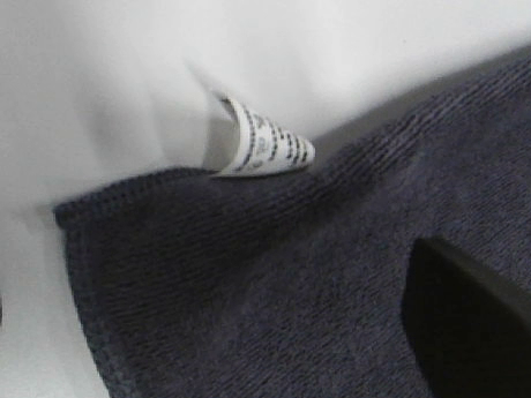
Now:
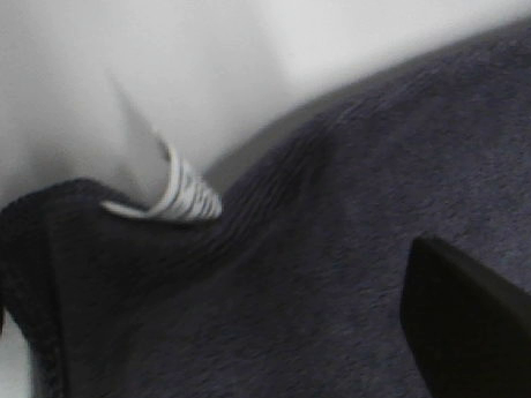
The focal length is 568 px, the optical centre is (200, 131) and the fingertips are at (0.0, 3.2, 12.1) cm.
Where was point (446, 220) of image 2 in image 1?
out of view
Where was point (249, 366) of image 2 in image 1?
[365, 335]
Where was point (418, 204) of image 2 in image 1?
[524, 192]
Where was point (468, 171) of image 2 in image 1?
out of view
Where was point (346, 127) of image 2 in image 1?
[461, 111]
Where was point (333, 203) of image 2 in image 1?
[445, 187]
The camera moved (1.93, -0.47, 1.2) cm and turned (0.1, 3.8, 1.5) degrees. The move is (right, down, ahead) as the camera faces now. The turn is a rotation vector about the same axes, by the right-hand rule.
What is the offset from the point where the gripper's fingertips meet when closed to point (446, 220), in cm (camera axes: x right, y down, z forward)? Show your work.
Same point in image 1: out of view, so can't triangulate
Depth by eye ≈ 17.2 cm
Right of the camera = (x - centre x) × depth / focal length = (446 - 200) × 17.2 / 568 = 7.4 cm
Down from the camera = (y - centre y) × depth / focal length = (220 - 131) × 17.2 / 568 = 2.7 cm
Offset = (right, down, depth) - fingertips = (7.4, 2.7, 17.2) - (0.0, 3.2, 12.1) = (7.4, -0.5, 5.1) cm
Between the fingers? no
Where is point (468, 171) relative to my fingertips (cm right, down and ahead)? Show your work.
Same point in image 1: out of view, so can't triangulate
Depth by eye ≈ 17.6 cm
Right of the camera = (x - centre x) × depth / focal length = (468 - 200) × 17.6 / 568 = 8.3 cm
Down from the camera = (y - centre y) × depth / focal length = (171 - 131) × 17.6 / 568 = 1.2 cm
Offset = (right, down, depth) - fingertips = (8.3, 1.2, 17.6) - (0.0, 3.2, 12.1) = (8.3, -2.0, 5.5) cm
Between the fingers? no
